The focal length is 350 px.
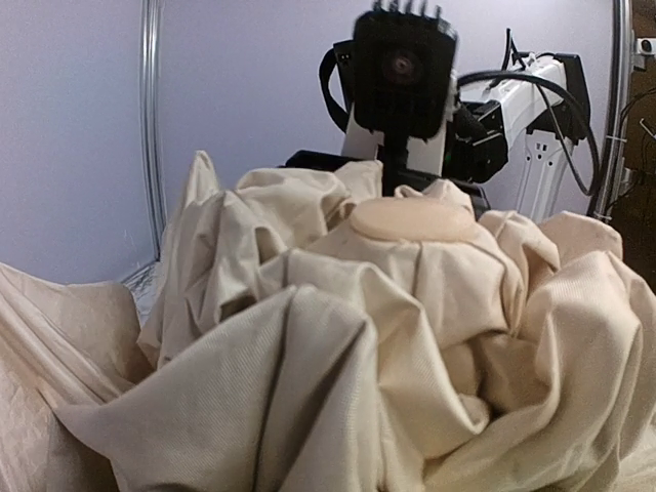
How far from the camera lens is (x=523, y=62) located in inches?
13.40

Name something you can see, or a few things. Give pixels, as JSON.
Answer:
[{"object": "round tan disc", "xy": [415, 217]}]

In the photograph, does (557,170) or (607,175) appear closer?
(557,170)

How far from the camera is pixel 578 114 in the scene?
32.6 centimetres

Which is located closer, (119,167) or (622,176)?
(622,176)

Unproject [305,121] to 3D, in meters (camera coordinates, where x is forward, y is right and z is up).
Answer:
(0.662, -0.057, 0.265)

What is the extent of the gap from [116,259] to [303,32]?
2.078ft

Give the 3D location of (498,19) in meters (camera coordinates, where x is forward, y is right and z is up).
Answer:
(0.507, 0.314, 0.445)

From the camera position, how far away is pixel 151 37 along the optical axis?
634mm

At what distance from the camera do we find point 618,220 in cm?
59.9

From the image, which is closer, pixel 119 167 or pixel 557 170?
pixel 557 170

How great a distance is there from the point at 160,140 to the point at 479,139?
76.2cm

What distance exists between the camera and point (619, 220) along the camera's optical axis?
602 millimetres

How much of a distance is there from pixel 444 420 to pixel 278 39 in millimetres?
727

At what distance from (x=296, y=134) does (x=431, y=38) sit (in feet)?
2.009

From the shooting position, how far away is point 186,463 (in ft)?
0.234

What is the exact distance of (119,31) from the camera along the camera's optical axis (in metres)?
0.551

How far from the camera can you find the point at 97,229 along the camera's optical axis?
613 mm
